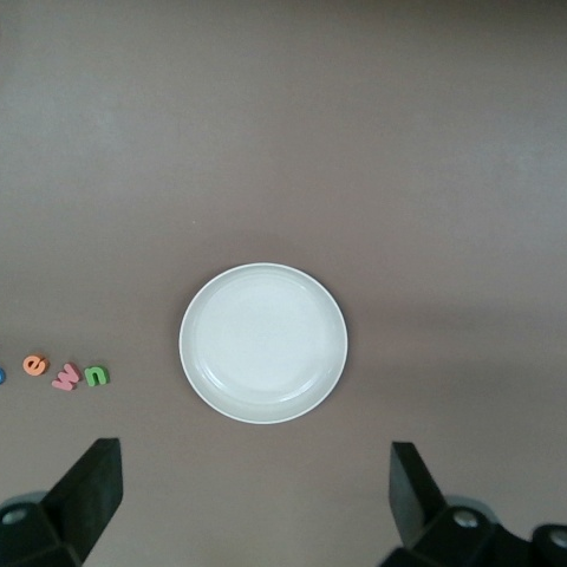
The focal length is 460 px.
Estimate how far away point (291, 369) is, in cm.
56.9
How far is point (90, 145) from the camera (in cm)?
52.5
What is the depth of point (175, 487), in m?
0.602
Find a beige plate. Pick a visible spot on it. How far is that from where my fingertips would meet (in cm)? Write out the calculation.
Where the fingertips would meet: pixel (259, 451), depth ≈ 16.4 cm
Beige plate: pixel (265, 343), depth ≈ 56.3 cm
Forward = object depth - fingertip depth = 56.3 - 16.4 = 39.9 cm
Right of the fingertips ≈ -2.0 cm
Down from the fingertips ≈ 1.1 cm
Straight-line distance = √(forward² + right² + down²) = √(39.9² + (-2.0)² + 1.1²) = 40.0 cm
